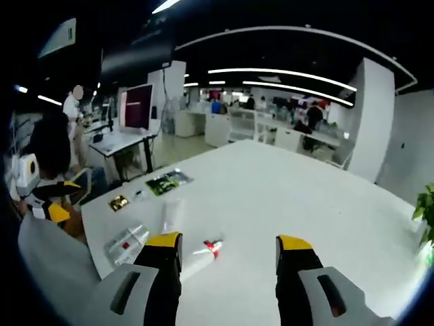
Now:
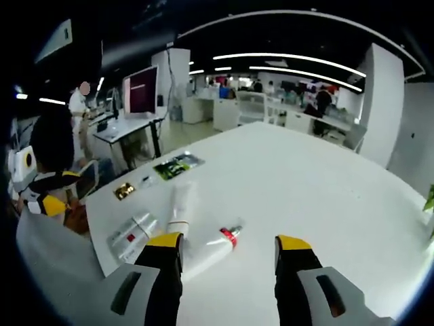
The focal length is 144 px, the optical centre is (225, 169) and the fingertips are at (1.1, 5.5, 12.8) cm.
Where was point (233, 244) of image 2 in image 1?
[215, 255]
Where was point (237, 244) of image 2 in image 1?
[218, 255]
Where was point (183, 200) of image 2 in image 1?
[173, 214]
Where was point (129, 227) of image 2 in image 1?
[124, 237]
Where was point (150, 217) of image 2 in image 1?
[143, 229]
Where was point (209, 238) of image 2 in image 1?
[195, 248]
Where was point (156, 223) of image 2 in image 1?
[148, 234]
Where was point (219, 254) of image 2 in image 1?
[202, 263]
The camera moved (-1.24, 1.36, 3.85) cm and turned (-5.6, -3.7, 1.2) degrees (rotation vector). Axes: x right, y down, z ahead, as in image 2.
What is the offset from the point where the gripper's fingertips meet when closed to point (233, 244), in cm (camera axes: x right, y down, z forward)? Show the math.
In image 1: (215, 255)
Lens distortion: too large to triangulate
Estimated depth ≈ 22.4 cm
Right of the camera ≈ 1.4 cm
Down from the camera ≈ 12.9 cm
Offset = (right, down, depth) − fingertips = (1.4, 12.9, 22.4) − (1.1, 5.5, 12.8) = (0.3, 7.4, 9.6) cm
Would the fingertips close on that exact spot? no
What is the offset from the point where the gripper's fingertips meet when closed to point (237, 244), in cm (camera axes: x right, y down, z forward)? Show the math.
In image 1: (218, 255)
Lens distortion: too large to triangulate
Estimated depth ≈ 24.6 cm
Right of the camera ≈ 2.1 cm
Down from the camera ≈ 14.0 cm
Offset = (right, down, depth) − fingertips = (2.1, 14.0, 24.6) − (1.1, 5.5, 12.8) = (1.0, 8.5, 11.8) cm
Would the fingertips close on that exact spot? no
